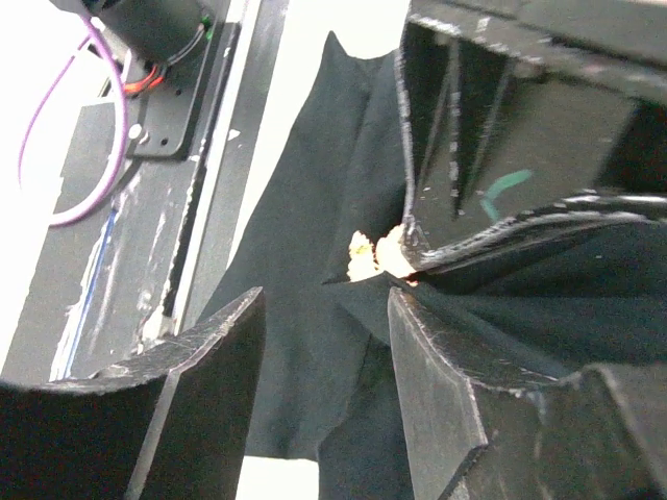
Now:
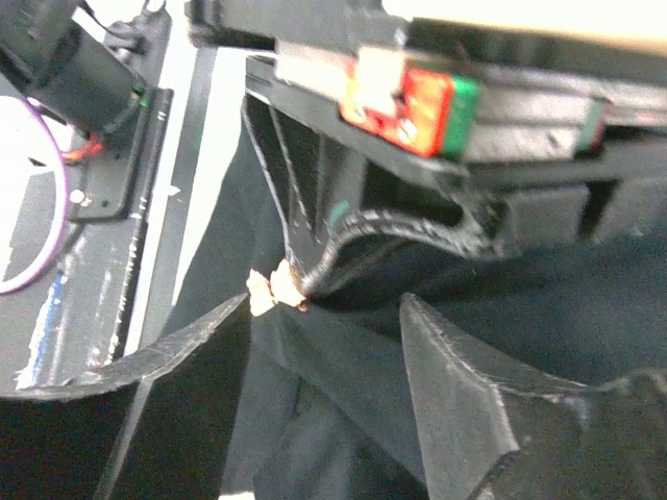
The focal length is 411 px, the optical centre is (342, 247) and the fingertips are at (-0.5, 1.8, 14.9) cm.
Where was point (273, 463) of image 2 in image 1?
[341, 437]
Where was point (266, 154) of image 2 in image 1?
[411, 102]
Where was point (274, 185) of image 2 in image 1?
[412, 141]
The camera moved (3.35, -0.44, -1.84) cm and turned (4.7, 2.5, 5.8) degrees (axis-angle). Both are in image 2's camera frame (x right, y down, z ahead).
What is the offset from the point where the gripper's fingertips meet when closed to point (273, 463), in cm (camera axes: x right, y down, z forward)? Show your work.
Match in image 1: (341, 437)
Lens distortion: small
Corrected for the turn = (341, 437) rotated by (-4.7, -2.5, -5.8) degrees = (344, 480)
Parallax in x = 344 - 273 = 71 px
Pixels from centre = 344 - 342 = 2 px
Depth = (focal length × move right - pixels from centre × move ahead) / parallax = (411 × 3.35 - 2 × (-1.84)) / 71 = (1376.85 - (-3.68)) / 71 = 1380.53 / 71 = 19.4 cm
Right of the camera = (x - centre x) × depth / focal length = (273 - 342) × 19.4 / 411 = -3.3 cm
Down from the camera = (y - centre y) × depth / focal length = (463 - 247) × 19.4 / 411 = 10.2 cm
Offset = (right, down, depth) - fingertips = (-3.3, 10.2, 19.4) - (-0.5, 1.8, 14.9) = (-2.8, 8.4, 4.5) cm
Is that point where the fingertips would close? no
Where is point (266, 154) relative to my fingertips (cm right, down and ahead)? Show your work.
Match in image 1: (411, 102)
Lens distortion: small
Corrected for the turn = (411, 102) rotated by (-4.7, -2.5, -5.8) degrees = (378, 134)
Parallax in x = 378 - 266 = 112 px
Pixels from centre = 378 - 342 = 36 px
Depth = (focal length × move right - pixels from centre × move ahead) / parallax = (411 × 3.35 - 36 × (-1.84)) / 112 = (1376.85 - (-66.24)) / 112 = 1443.09 / 112 = 12.9 cm
Right of the camera = (x - centre x) × depth / focal length = (266 - 342) × 12.9 / 411 = -2.4 cm
Down from the camera = (y - centre y) × depth / focal length = (154 - 247) × 12.9 / 411 = -2.9 cm
Offset = (right, down, depth) - fingertips = (-2.4, -2.9, 12.9) - (-0.5, 1.8, 14.9) = (-1.9, -4.7, -2.0) cm
Is that point where the fingertips would close? no
